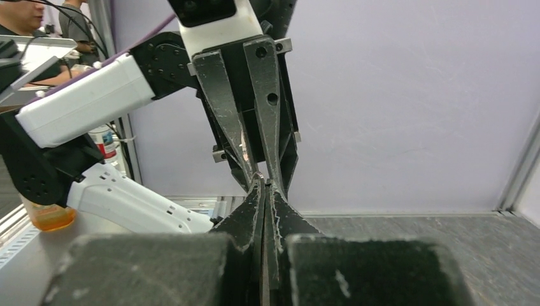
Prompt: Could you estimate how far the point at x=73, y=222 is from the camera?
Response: Around 64 centimeters.

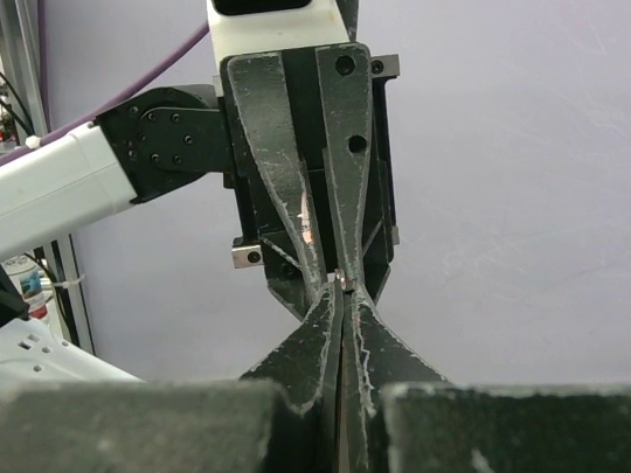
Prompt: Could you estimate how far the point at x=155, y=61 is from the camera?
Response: Around 60 centimeters.

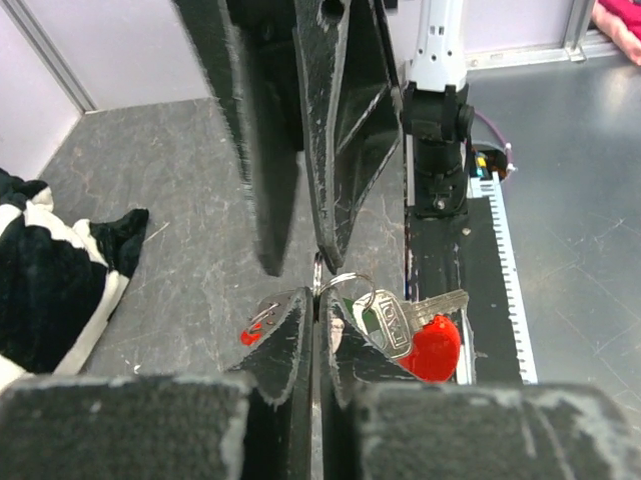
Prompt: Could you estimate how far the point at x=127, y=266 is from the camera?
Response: Around 63 centimeters.

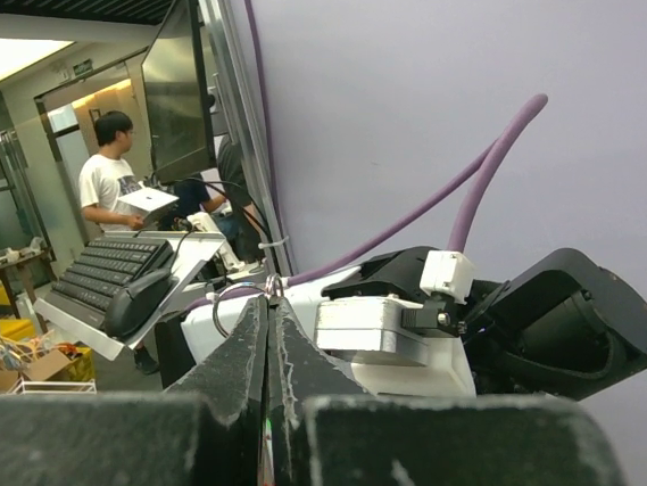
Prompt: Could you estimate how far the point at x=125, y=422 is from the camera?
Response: Around 3 centimeters.

